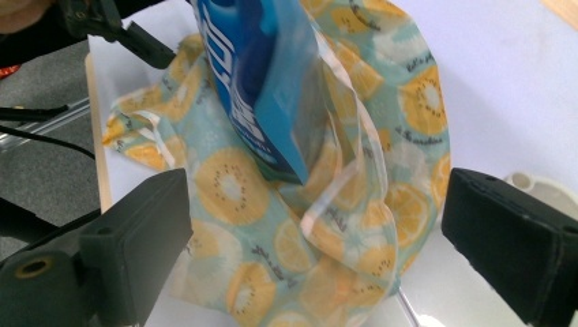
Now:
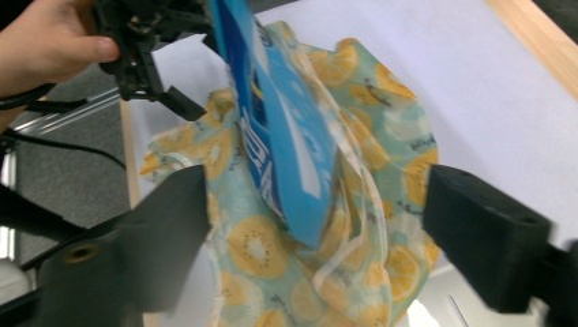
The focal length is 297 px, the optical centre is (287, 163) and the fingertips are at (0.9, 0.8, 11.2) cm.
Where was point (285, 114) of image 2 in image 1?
out of view
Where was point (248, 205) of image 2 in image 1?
[219, 136]
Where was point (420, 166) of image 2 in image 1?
[419, 83]
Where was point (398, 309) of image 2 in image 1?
[405, 255]
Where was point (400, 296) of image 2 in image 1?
[406, 240]
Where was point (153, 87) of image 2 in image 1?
[109, 21]
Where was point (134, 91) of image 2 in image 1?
[85, 23]
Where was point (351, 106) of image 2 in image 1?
[336, 37]
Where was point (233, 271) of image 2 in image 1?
[204, 219]
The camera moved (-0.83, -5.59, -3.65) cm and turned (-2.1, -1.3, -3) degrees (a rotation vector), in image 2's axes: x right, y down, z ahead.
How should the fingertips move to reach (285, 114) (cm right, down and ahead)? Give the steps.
Same point in image 1: out of view, so can't triangulate
Estimated depth ≈ 15.6 cm
Right of the camera = (x - centre x) · depth / focal length = (285 - 287) · 15.6 / 297 = -0.1 cm
Down from the camera = (y - centre y) · depth / focal length = (114 - 163) · 15.6 / 297 = -2.6 cm
From the fingertips = (right, down, depth) - fingertips = (-0.1, -2.6, 15.6) - (0.9, 0.8, 11.2) = (-1.0, -3.4, 4.4) cm
Would closing now pinch that exact spot? no
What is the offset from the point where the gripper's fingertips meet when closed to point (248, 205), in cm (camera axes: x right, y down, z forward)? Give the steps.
Same point in image 1: (219, 136)
Lens distortion: small
Without the rotation = (219, 136) rotated by (2.1, 1.3, 3) degrees = (228, 122)
Shift in y = 122 - 205 = -83 px
Pixels from centre = 122 - 163 = -41 px
Depth = (focal length · move down - pixels from centre · move ahead) / shift = (297 · (-5.59) - (-41) · (-3.65)) / (-83) = (-1660.23 - 149.65) / (-83) = -1809.88 / (-83) = 21.8 cm
Right of the camera = (x - centre x) · depth / focal length = (248 - 287) · 21.8 / 297 = -2.9 cm
Down from the camera = (y - centre y) · depth / focal length = (205 - 163) · 21.8 / 297 = 3.1 cm
From the fingertips = (right, down, depth) - fingertips = (-2.9, 3.1, 21.8) - (0.9, 0.8, 11.2) = (-3.8, 2.3, 10.6) cm
Would closing now pinch that exact spot? no
